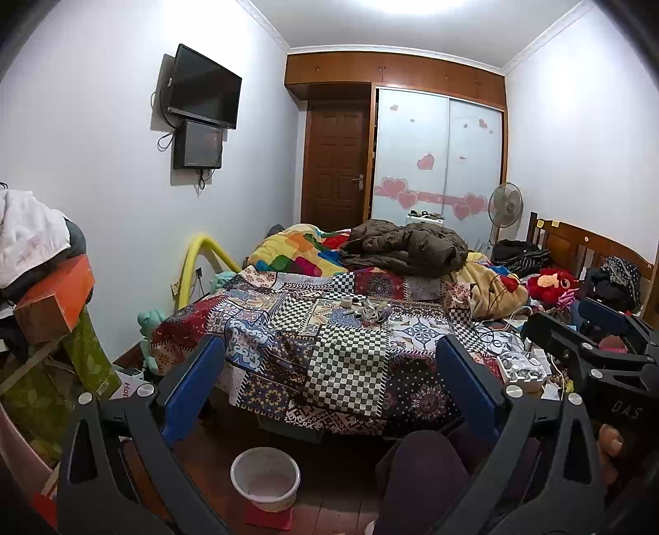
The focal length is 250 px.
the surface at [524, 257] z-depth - 1336 mm
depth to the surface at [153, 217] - 1106 mm
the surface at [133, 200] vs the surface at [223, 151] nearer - The surface at [133, 200]
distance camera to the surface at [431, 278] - 982 mm
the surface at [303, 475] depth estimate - 627 mm
